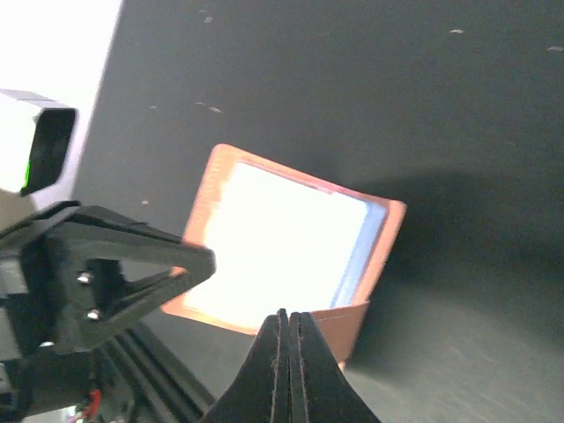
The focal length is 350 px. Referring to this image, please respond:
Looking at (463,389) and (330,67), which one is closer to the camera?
(463,389)

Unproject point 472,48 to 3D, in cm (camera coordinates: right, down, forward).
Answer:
(9.8, -8.3, 17.2)

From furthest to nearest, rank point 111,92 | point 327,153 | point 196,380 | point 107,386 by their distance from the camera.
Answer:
point 111,92 → point 107,386 → point 196,380 → point 327,153

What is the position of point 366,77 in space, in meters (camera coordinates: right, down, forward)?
(0.054, -0.083, 0.212)

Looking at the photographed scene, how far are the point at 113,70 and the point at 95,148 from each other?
122 mm

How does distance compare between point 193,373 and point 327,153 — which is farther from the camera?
point 193,373

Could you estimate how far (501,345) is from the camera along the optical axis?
14.5 centimetres

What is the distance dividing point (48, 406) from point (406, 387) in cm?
33.8

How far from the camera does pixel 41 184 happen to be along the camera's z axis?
0.558 ft

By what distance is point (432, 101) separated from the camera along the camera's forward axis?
182mm

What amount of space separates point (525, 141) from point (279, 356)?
14.8 cm

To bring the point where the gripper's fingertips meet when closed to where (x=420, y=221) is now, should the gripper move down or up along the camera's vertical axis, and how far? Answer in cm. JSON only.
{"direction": "up", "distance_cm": 2.9}

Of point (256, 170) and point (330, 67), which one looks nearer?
point (256, 170)

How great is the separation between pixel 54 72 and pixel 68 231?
51.5 cm

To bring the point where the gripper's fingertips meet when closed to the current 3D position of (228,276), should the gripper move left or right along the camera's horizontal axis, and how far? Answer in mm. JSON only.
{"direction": "left", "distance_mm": 31}

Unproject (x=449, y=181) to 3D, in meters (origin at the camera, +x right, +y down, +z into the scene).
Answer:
(0.085, -0.016, 0.170)

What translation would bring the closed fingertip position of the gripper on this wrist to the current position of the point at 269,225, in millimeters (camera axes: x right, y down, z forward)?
(-8, -26, 97)

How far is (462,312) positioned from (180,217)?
24.9 cm

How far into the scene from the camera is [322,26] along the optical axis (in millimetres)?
244

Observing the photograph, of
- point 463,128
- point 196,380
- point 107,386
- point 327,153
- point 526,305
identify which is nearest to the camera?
point 526,305

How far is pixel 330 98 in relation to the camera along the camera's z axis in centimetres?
22.9

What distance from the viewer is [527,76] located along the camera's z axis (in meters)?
0.154

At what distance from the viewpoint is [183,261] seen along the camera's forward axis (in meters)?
0.188

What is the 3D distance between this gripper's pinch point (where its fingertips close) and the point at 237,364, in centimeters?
17.3

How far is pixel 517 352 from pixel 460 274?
0.037m

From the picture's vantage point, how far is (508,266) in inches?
5.82

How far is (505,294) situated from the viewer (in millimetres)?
147
